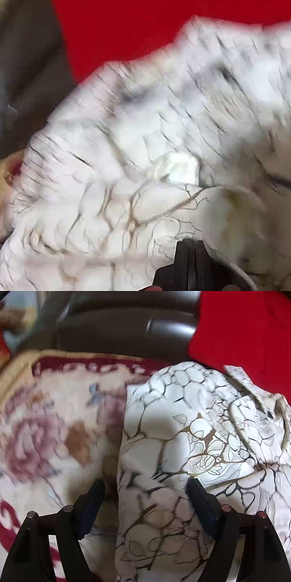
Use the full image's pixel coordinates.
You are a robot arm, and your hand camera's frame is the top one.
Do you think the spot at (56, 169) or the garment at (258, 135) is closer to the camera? garment at (258, 135)
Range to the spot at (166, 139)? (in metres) 0.187
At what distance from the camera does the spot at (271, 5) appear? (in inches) 8.5
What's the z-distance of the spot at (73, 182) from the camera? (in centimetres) 21.6
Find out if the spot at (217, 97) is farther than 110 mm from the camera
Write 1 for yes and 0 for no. 1
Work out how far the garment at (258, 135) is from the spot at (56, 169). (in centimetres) 21.2
